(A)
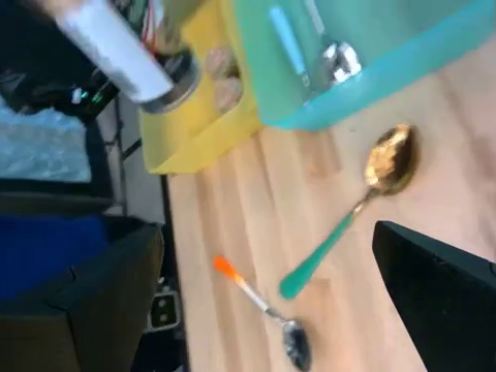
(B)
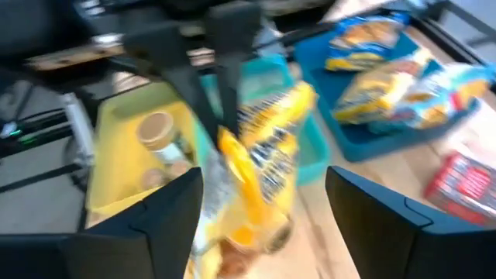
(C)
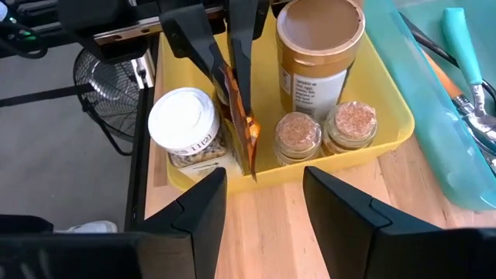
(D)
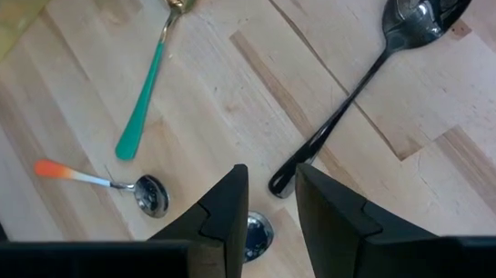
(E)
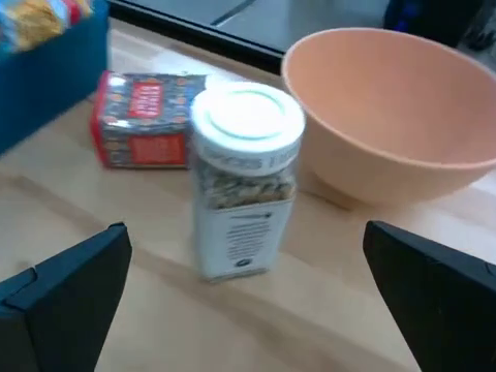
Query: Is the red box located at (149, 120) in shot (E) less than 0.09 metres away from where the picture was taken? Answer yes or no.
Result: No.
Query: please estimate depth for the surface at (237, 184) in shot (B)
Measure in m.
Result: The estimated depth of the surface at (237, 184) in shot (B) from the camera is 0.12 metres.
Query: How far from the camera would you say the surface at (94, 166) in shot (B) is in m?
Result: The camera is separated from the surface at (94, 166) in shot (B) by 0.44 metres.
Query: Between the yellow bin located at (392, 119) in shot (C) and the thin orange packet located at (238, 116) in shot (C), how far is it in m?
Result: The yellow bin located at (392, 119) in shot (C) lies at a distance from the thin orange packet located at (238, 116) in shot (C) of about 0.12 metres.
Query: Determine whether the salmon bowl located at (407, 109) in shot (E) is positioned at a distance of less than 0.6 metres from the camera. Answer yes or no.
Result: Yes.
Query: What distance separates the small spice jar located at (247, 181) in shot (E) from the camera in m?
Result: The camera sees the small spice jar located at (247, 181) in shot (E) at a depth of 0.13 metres.
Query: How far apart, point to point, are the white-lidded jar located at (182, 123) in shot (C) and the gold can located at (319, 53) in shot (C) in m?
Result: Straight-line distance, the white-lidded jar located at (182, 123) in shot (C) to the gold can located at (319, 53) in shot (C): 0.10 metres.
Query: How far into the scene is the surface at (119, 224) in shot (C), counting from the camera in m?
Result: The range from the camera to the surface at (119, 224) in shot (C) is 1.11 metres.
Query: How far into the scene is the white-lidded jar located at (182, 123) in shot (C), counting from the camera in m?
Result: The z-distance from the camera to the white-lidded jar located at (182, 123) in shot (C) is 0.16 metres.
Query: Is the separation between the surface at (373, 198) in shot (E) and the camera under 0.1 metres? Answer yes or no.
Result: No.
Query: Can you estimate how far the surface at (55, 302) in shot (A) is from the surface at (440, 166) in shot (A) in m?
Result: Measured in 3D, the distance from the surface at (440, 166) in shot (A) to the surface at (55, 302) in shot (A) is 0.27 metres.
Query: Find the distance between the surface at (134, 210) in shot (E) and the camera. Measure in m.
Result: The camera is separated from the surface at (134, 210) in shot (E) by 0.22 metres.
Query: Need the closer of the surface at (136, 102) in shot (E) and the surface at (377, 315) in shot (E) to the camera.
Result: Of the surface at (136, 102) in shot (E) and the surface at (377, 315) in shot (E), the one in front from the camera's view is the surface at (377, 315) in shot (E).
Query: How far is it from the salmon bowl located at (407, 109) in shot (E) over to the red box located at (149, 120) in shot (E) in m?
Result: The segment joining the salmon bowl located at (407, 109) in shot (E) and the red box located at (149, 120) in shot (E) has a length of 0.20 metres.
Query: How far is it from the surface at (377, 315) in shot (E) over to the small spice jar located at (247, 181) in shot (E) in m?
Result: The real-world distance between the surface at (377, 315) in shot (E) and the small spice jar located at (247, 181) in shot (E) is approximately 0.12 metres.
